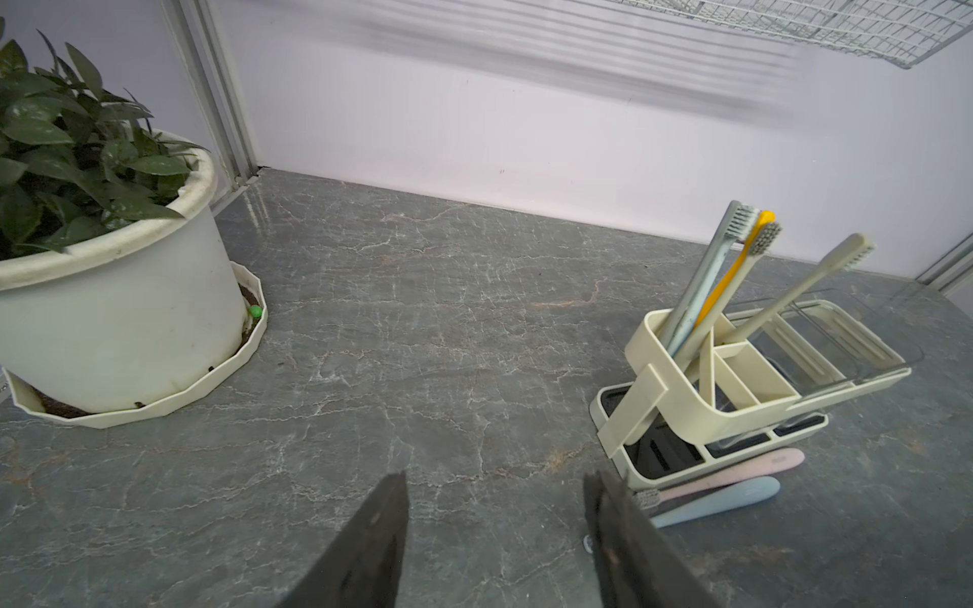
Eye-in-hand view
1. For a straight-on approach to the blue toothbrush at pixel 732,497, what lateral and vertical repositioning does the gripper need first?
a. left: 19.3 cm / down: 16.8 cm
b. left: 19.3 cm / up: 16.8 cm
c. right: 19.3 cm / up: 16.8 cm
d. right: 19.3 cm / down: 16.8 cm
d.
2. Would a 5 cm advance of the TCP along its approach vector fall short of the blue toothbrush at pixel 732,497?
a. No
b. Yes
b.
